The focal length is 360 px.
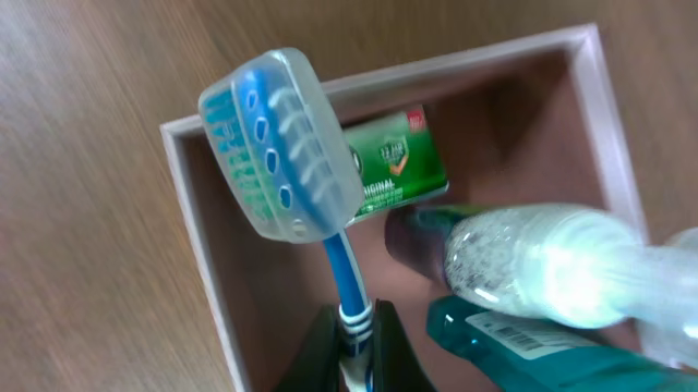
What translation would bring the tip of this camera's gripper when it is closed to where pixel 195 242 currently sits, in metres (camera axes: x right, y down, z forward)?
(-0.057, -0.017, 0.039)

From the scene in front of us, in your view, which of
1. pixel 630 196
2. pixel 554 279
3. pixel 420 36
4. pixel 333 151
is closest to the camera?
pixel 333 151

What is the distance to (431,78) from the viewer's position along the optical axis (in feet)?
0.552

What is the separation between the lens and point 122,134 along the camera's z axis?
0.214 metres

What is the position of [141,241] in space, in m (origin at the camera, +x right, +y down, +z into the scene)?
(-0.125, 0.028, 0.214)

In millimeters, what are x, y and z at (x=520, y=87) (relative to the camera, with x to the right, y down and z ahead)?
(102, -63, 206)

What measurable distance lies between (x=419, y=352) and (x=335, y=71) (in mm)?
197

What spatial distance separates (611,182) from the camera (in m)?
0.168

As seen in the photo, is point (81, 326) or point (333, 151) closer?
point (333, 151)

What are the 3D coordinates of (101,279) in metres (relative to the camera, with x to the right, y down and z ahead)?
(-0.146, 0.051, 0.210)

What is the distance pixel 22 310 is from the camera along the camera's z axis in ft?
0.667

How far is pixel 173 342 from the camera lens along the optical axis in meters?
0.216

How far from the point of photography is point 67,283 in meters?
0.207

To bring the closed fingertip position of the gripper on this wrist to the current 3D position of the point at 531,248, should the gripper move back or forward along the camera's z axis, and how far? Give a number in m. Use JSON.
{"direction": "forward", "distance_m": 0.030}

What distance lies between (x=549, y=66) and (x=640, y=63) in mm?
165

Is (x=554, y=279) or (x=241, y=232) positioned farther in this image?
(x=241, y=232)

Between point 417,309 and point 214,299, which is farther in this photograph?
point 417,309

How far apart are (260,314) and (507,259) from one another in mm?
154

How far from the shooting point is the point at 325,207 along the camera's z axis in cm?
7.6

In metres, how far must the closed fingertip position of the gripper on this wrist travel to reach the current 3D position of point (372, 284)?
0.143

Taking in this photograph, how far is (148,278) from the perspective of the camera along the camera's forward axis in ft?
0.704

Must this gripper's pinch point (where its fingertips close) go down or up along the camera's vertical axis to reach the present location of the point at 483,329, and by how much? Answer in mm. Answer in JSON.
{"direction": "down", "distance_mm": 34}

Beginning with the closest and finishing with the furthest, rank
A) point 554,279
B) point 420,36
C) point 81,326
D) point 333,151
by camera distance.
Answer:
point 333,151, point 554,279, point 81,326, point 420,36

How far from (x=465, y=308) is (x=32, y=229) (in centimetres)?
25.8

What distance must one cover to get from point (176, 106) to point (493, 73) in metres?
0.189

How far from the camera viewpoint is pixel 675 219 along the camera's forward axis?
27.7 cm

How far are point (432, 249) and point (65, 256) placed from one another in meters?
0.211
